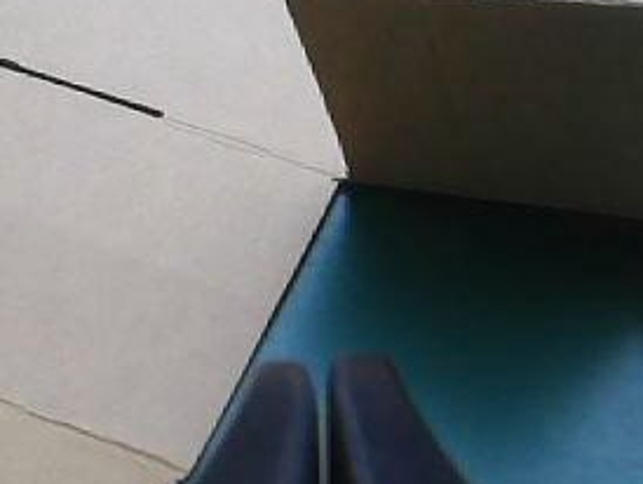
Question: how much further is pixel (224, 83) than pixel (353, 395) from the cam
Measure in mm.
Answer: About 232 mm further away.

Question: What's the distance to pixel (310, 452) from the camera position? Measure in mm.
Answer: Somewhere near 100 mm.

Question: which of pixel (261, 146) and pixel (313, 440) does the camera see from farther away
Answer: Pixel (261, 146) is the more distant one.

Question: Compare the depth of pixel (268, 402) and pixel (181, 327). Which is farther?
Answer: I think pixel (181, 327).

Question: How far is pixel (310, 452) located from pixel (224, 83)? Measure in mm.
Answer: It's about 251 mm.

